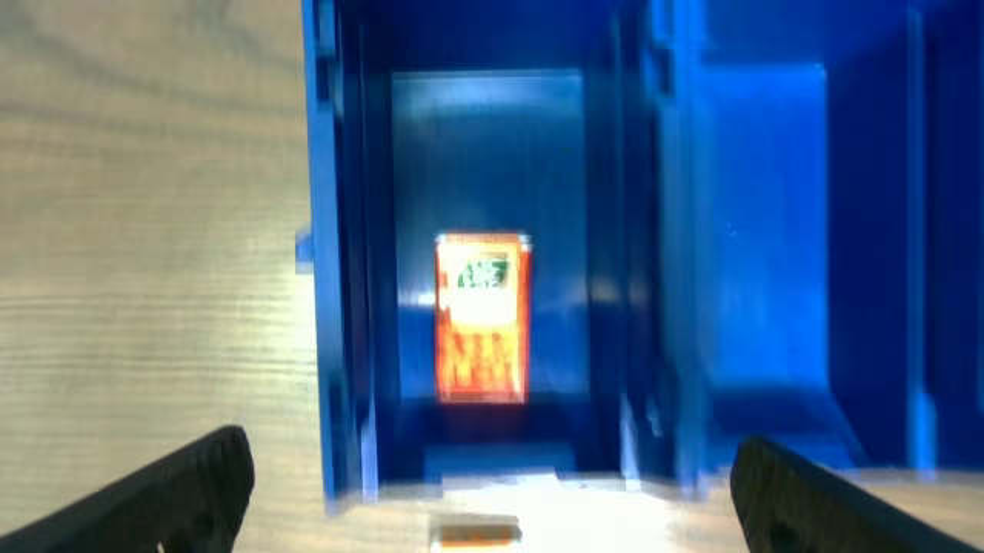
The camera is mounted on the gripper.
How far from the tips of my gripper is the orange box at (480, 317) in cm? Answer in a sentence. Right now, the orange box at (480, 317) is 7.3 cm from the gripper tips.
